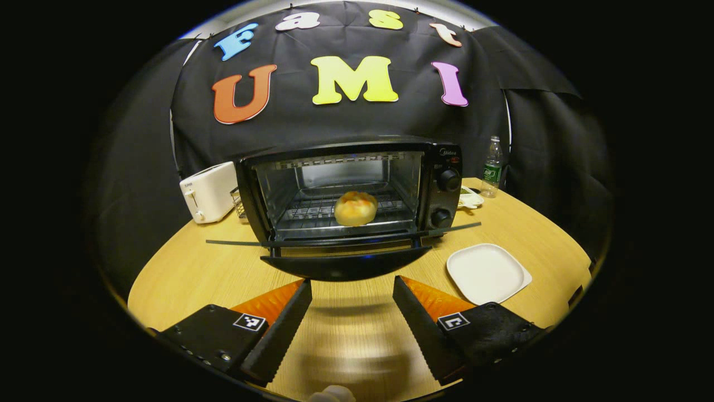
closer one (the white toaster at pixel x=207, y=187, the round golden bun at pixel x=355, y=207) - the round golden bun
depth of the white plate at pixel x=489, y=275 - 20 centimeters
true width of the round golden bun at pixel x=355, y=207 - 6 centimeters
